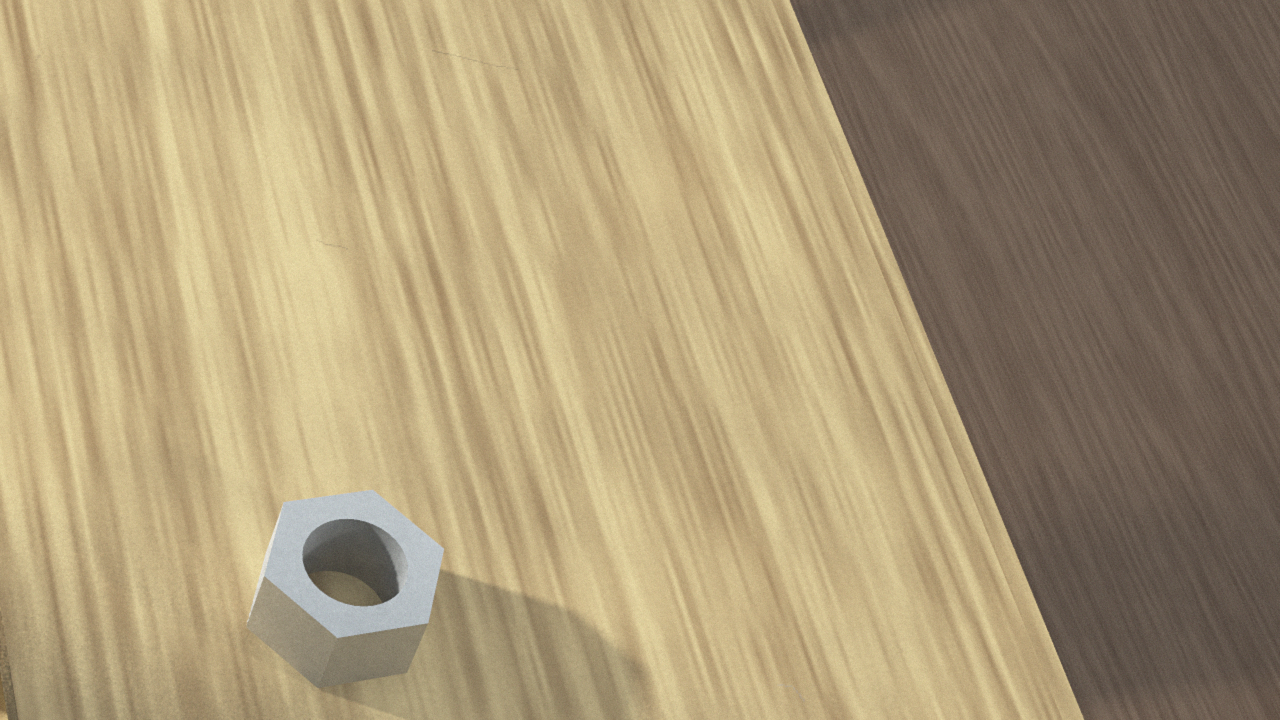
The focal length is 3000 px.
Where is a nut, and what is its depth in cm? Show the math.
Pixel: (363, 554)
Opposite edges: (320, 687), (373, 490)
Span in the image = √((373 - 320)² + (687 - 490)²) = 204 px
True span ≈ 3.2 cm
Distance from the camera = focal length × true span / span in the image = 3000 × 3.2 / 204 = 47.1 cm
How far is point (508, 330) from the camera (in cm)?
51.5
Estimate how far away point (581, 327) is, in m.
0.521
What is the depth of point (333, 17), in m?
0.553
